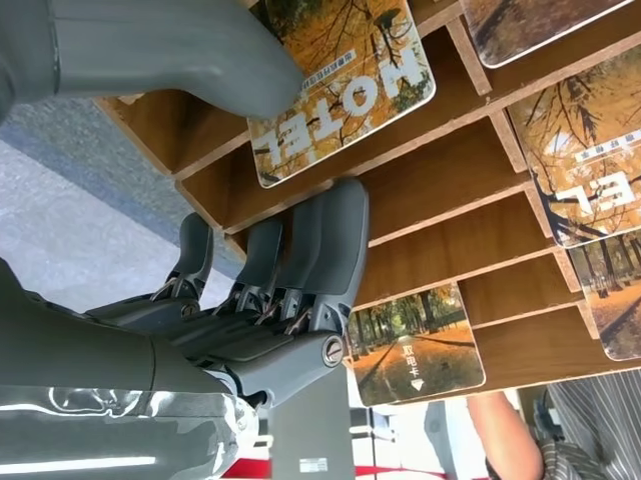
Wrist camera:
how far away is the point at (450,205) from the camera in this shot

roughly 12.7 centimeters

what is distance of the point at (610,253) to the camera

roughly 13.1 centimeters

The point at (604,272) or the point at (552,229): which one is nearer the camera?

the point at (552,229)

